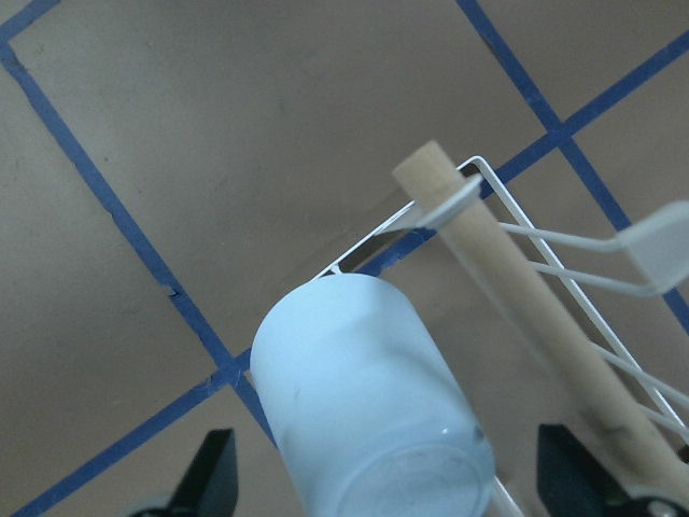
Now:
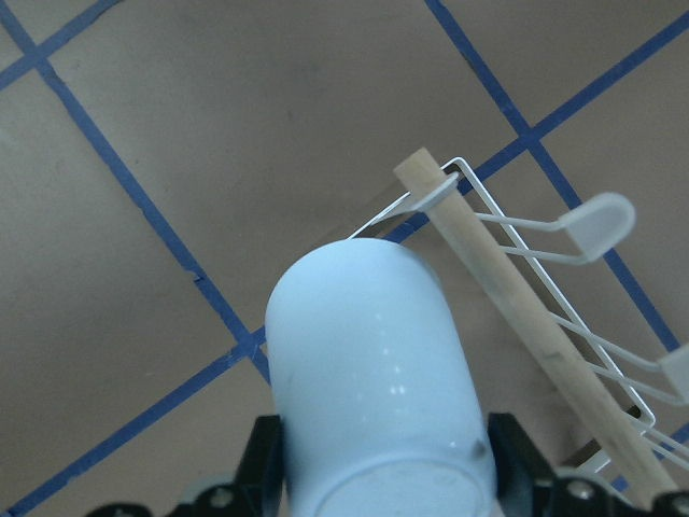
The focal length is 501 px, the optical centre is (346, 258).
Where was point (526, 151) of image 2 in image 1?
[556, 149]
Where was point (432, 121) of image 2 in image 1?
[443, 113]
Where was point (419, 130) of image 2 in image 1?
[428, 125]
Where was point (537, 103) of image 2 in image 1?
[570, 92]
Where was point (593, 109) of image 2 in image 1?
[638, 98]
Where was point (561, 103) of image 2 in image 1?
[599, 92]
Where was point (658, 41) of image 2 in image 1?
out of view
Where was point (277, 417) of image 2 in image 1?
on the gripper
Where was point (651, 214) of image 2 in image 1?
out of view
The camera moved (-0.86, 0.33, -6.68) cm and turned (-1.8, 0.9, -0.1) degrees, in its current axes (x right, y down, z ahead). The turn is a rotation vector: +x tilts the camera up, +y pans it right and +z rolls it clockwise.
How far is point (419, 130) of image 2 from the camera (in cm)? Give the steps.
In image 1: (428, 125)
Lens distortion: small
Corrected for the turn = (428, 125) rotated by (1.8, -0.9, 0.1) degrees = (421, 108)
Shift in y = 108 - 130 = -22 px
Pixels from centre = 108 - 258 = -150 px
Depth = (focal length × move down - pixels from centre × move ahead) / shift = (501 × 0.33 - (-150) × (-6.68)) / (-22) = (165.33 - 1002) / (-22) = -836.67 / (-22) = 38.0 cm
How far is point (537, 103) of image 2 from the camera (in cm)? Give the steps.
In image 1: (570, 92)
Lens distortion: small
Corrected for the turn = (570, 92) rotated by (1.8, -0.9, 0.1) degrees = (563, 76)
Shift in y = 76 - 103 = -27 px
Pixels from centre = 76 - 258 = -182 px
Depth = (focal length × move down - pixels from centre × move ahead) / shift = (501 × 0.33 - (-182) × (-6.68)) / (-27) = (165.33 - 1215.76) / (-27) = -1050.43 / (-27) = 38.9 cm
